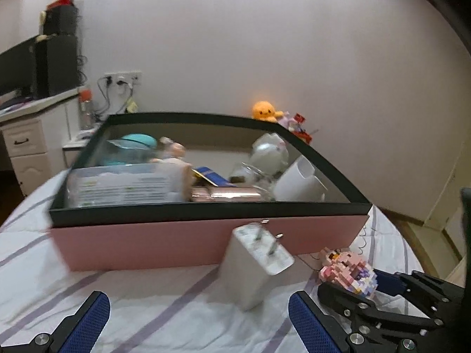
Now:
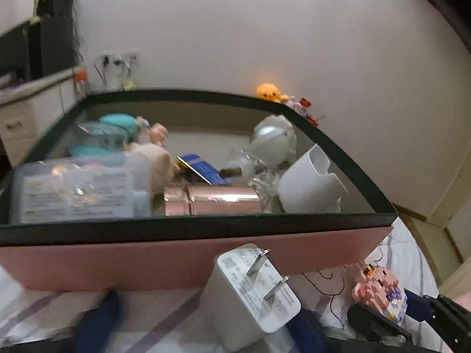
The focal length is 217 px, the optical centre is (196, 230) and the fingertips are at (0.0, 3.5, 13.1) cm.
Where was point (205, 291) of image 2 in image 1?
[223, 262]
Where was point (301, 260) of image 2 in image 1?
[293, 243]
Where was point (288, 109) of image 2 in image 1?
[281, 127]
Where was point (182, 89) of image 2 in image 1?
[190, 112]
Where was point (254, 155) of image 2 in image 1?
[254, 166]
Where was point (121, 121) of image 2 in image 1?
[143, 139]
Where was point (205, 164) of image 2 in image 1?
[215, 174]
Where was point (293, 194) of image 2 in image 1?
[285, 194]
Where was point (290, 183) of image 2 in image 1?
[283, 186]
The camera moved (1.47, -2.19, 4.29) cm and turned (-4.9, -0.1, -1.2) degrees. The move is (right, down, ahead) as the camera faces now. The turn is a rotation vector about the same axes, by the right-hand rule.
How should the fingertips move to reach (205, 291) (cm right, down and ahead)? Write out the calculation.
In image 1: (223, 262)
Lens distortion: small
Corrected for the turn = (223, 262) rotated by (4.9, 0.1, 1.2) degrees = (223, 244)
Disparity in y = 244 - 291 = -47 px
Pixels from centre = 244 - 230 = 14 px
Depth = (focal length * move down - pixels from centre * move ahead) / disparity = (217 * (-2.19) - 14 * 4.29) / (-47) = (-475.23 - 60.06) / (-47) = -535.29 / (-47) = 11.4 cm
Right of the camera = (x - centre x) * depth / focal length = (205 - 196) * 11.4 / 217 = 0.5 cm
Down from the camera = (y - centre y) * depth / focal length = (291 - 230) * 11.4 / 217 = 3.2 cm
From the fingertips = (right, down, depth) - fingertips = (0.5, 3.2, 11.4) - (0.0, 3.5, 13.1) = (0.5, -0.3, -1.7) cm
Between the fingers? yes
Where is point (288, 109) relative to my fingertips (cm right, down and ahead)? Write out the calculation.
In image 1: (281, 127)
Lens distortion: too large to triangulate
Depth ~ 24.7 cm
Right of the camera ~ 12.6 cm
Down from the camera ~ -16.8 cm
From the fingertips = (right, down, depth) - fingertips = (12.6, -16.8, 24.7) - (0.0, 3.5, 13.1) = (12.6, -20.3, 11.6) cm
Between the fingers? no
